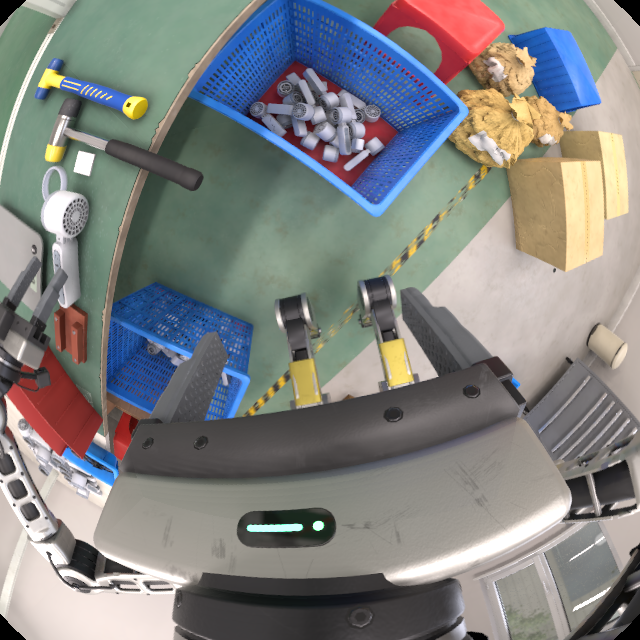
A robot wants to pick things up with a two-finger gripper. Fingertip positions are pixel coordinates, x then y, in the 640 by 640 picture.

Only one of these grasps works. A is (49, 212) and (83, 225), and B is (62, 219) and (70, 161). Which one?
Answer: A

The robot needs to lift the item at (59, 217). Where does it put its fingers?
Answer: [[71, 240], [74, 187]]

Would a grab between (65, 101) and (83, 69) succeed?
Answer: Yes

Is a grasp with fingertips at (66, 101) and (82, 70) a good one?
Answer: Yes

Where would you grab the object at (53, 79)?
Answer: [[68, 100], [82, 71]]

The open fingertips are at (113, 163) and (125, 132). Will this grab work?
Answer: Yes

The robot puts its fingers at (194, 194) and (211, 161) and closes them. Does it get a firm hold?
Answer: No

